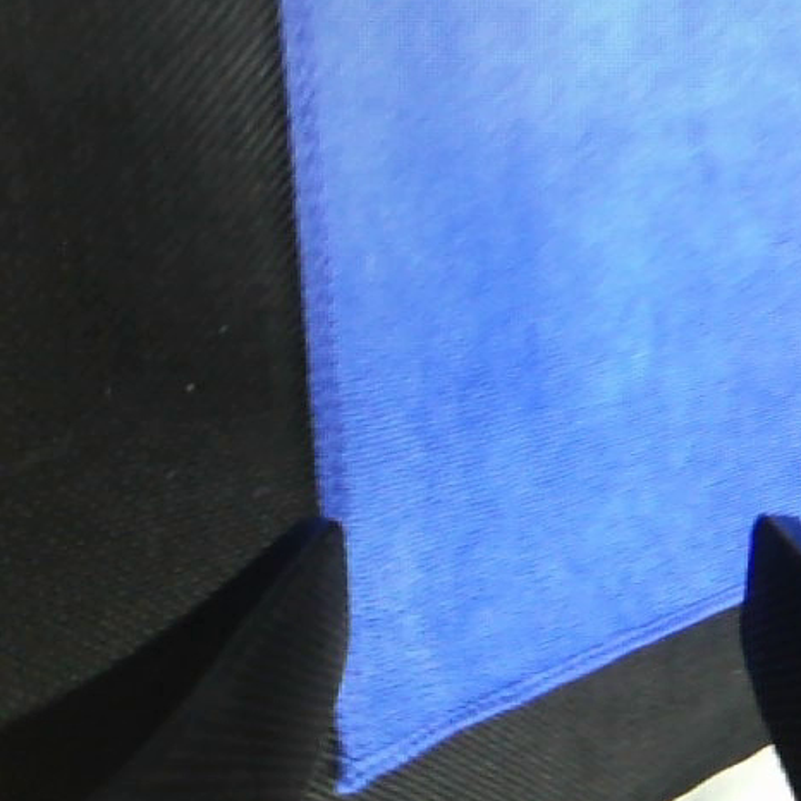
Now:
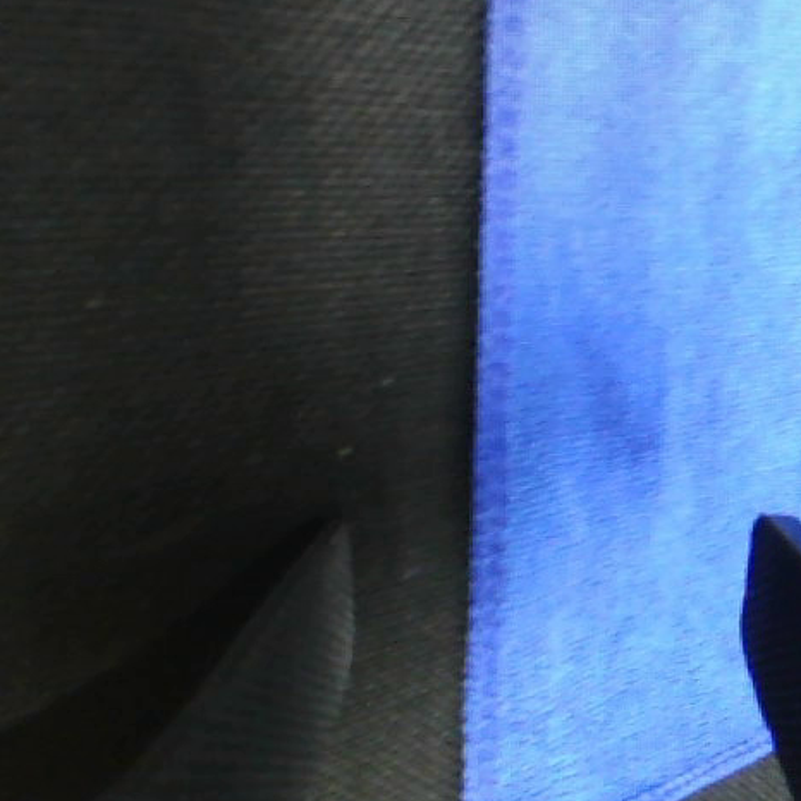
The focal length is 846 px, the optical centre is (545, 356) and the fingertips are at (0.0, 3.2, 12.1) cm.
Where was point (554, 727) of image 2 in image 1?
[408, 625]
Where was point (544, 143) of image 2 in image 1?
[343, 131]
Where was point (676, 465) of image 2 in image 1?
[503, 400]
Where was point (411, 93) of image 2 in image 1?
[221, 93]
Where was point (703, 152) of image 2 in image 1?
[494, 136]
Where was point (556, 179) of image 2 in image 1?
[358, 160]
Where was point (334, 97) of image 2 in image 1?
[152, 98]
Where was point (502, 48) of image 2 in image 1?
[298, 55]
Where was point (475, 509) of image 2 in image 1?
[314, 436]
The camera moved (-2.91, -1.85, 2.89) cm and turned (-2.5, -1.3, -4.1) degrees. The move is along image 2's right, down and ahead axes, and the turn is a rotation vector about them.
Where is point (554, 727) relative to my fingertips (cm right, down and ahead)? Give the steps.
Match in image 1: (408, 625)
Lens distortion: small
With the camera's turn undone = (408, 625) rotated by (2.5, 1.3, 4.1) degrees = (412, 574)
Shift in y = 574 - 727 = -153 px
Pixels from centre = 574 - 356 = 218 px
Depth = (focal length × move down - pixels from centre × move ahead) / shift = (846 × (-1.85) - 218 × 2.89) / (-153) = (-1565.1 - 630.02) / (-153) = -2195.12 / (-153) = 14.3 cm
Right of the camera = (x - centre x) × depth / focal length = (554 - 545) × 14.3 / 846 = 0.2 cm
Down from the camera = (y - centre y) × depth / focal length = (727 - 356) × 14.3 / 846 = 6.3 cm
From the fingertips = (right, down, depth) - fingertips = (0.2, 6.3, 14.3) - (0.0, 3.2, 12.1) = (0.2, 3.1, 2.2) cm
Between the fingers? no
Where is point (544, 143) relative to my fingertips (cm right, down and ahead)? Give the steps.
Match in image 1: (343, 131)
Lens distortion: small
With the camera's turn undone = (343, 131) rotated by (2.5, 1.3, 4.1) degrees = (379, 79)
Shift in x = 379 - 544 = -165 px
Pixels from centre = 379 - 545 = -166 px
Depth = (focal length × move right - pixels from centre × move ahead) / shift = (846 × (-2.91) - (-166) × 2.89) / (-165) = (-2461.86 - (-479.74)) / (-165) = -1982.12 / (-165) = 12.0 cm
Right of the camera = (x - centre x) × depth / focal length = (544 - 545) × 12.0 / 846 = 0.0 cm
Down from the camera = (y - centre y) × depth / focal length = (143 - 356) × 12.0 / 846 = -3.0 cm
From the fingertips = (right, down, depth) - fingertips = (0.0, -3.0, 12.0) - (0.0, 3.2, 12.1) = (0.0, -6.2, -0.1) cm
Between the fingers? no
